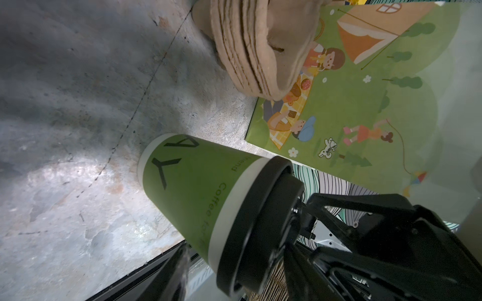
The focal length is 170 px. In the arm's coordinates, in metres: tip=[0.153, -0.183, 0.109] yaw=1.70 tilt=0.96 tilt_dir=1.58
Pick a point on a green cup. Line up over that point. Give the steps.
Green cup: at (187, 187)
Spot straight below the gripper: (166, 201)
Gap right in the image ≈ 0.005 m
Gap up in the image ≈ 0.020 m
Image right, in the arm's axes = (cos(yaw), sin(yaw)) = (cos(1.70), sin(1.70)) = (-0.129, 0.992)
Image up, in the arm's axes = (-sin(yaw), cos(yaw)) = (-0.992, -0.129)
Move = gap right · image right + gap up · image up = 0.005 · (-0.129, 0.992) + 0.020 · (-0.992, -0.129) = (-0.020, 0.002) m
Target = tip + move = (0.153, -0.183) + (-0.020, 0.002) = (0.133, -0.181) m
Length of the move = √((-0.020)² + 0.002²) = 0.02010 m
Lined up before moving (within 0.02 m)? 0.02010 ≥ 0.02, so no
